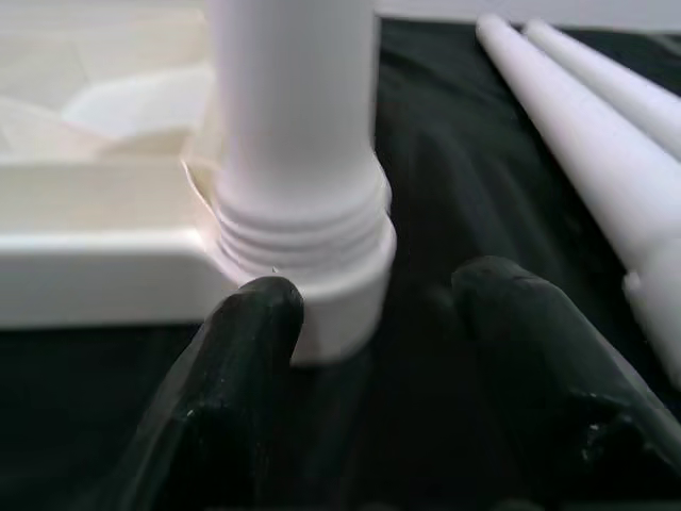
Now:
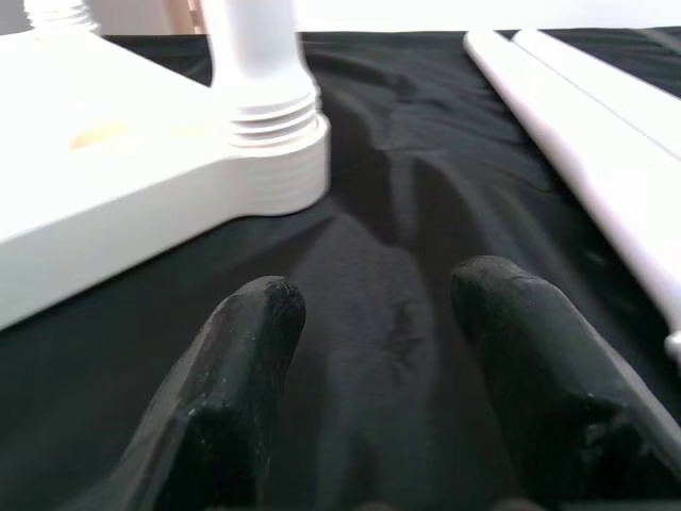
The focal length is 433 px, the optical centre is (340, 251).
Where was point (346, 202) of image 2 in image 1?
hidden
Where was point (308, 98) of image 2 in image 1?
moved
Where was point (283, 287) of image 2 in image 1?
on the gripper
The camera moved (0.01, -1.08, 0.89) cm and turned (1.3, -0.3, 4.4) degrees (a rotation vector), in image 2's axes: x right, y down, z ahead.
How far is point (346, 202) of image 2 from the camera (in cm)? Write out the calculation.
Same point in image 1: hidden, so can't triangulate
Depth ≈ 21.2 cm
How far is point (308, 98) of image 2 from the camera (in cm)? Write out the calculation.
Same point in image 1: it moved, so can't triangulate
Depth ≈ 17.9 cm
